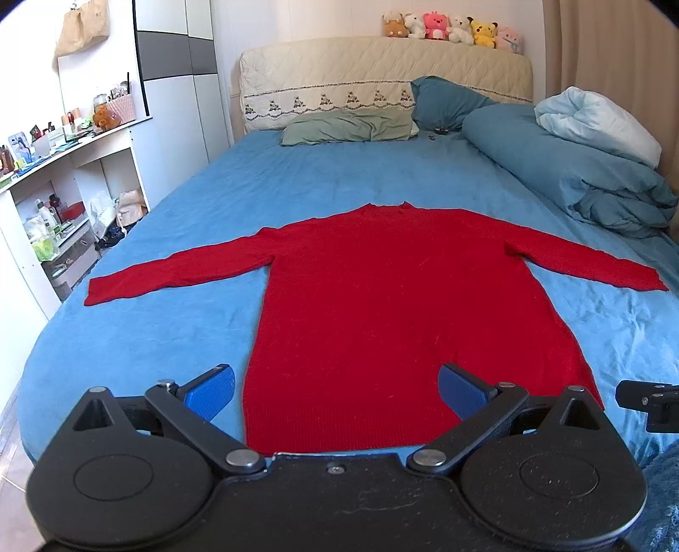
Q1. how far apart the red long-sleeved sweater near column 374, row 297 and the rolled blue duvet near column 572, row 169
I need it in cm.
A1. That's roughly 65.2 cm.

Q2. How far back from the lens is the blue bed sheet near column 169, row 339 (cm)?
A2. It's 42.1 cm away.

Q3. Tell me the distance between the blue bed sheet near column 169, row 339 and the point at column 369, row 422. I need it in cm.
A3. The distance is about 31.2 cm.

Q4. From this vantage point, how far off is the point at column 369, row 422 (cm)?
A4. Roughly 30.7 cm.

